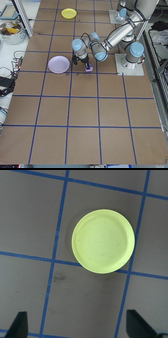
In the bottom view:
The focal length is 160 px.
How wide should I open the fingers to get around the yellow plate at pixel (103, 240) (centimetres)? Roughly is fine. 18 centimeters.
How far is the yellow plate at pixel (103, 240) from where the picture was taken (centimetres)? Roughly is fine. 48 centimeters.
